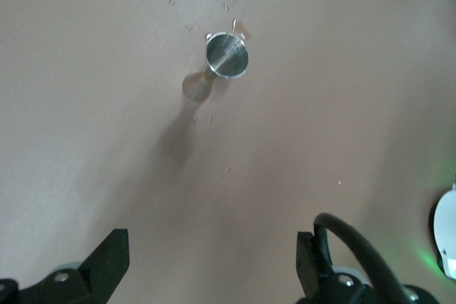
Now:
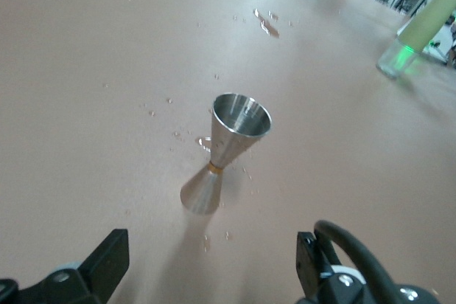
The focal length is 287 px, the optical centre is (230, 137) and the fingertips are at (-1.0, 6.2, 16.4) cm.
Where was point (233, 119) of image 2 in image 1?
[223, 51]
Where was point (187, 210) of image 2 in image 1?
[185, 96]
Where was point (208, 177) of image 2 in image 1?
[201, 82]
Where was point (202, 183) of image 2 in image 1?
[197, 84]
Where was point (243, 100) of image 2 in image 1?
[233, 39]
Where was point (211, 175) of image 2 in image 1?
[203, 82]
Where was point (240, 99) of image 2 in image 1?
[231, 38]
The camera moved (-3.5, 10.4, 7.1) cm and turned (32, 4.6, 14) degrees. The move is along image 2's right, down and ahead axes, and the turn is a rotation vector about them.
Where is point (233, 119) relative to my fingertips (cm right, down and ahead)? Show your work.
In image 1: (223, 51)
Lens distortion: small
Corrected for the turn = (223, 51) rotated by (-32, -4.6, -14) degrees = (199, 221)
Shift in y = 221 - 119 = 102 px
Pixels from centre = 221 - 137 = 84 px
Depth = (focal length * move down - pixels from centre * move ahead) / shift = (287 * 10.4 - 84 * 7.1) / 102 = (2984.8 - 596.4) / 102 = 2388.4 / 102 = 23.4 cm
Right of the camera = (x - centre x) * depth / focal length = (233 - 230) * 23.4 / 287 = 0.2 cm
Down from the camera = (y - centre y) * depth / focal length = (119 - 137) * 23.4 / 287 = -1.5 cm
From the fingertips = (right, down, depth) - fingertips = (0.2, -1.5, 23.4) - (-1.0, 6.2, 16.4) = (1.2, -7.7, 7.0) cm
Between the fingers? no
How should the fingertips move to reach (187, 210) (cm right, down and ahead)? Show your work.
In image 1: (185, 96)
Lens distortion: small
Corrected for the turn = (185, 96) rotated by (-32, -4.6, -14) degrees = (167, 281)
Shift in y = 281 - 210 = 71 px
Pixels from centre = 281 - 137 = 144 px
Depth = (focal length * move down - pixels from centre * move ahead) / shift = (287 * 10.4 - 144 * 7.1) / 71 = (2984.8 - 1022.4) / 71 = 1962.4 / 71 = 27.6 cm
Right of the camera = (x - centre x) * depth / focal length = (187 - 230) * 27.6 / 287 = -4.1 cm
Down from the camera = (y - centre y) * depth / focal length = (210 - 137) * 27.6 / 287 = 7.0 cm
From the fingertips = (right, down, depth) - fingertips = (-4.1, 7.0, 27.6) - (-1.0, 6.2, 16.4) = (-3.1, 0.8, 11.2) cm
Between the fingers? no
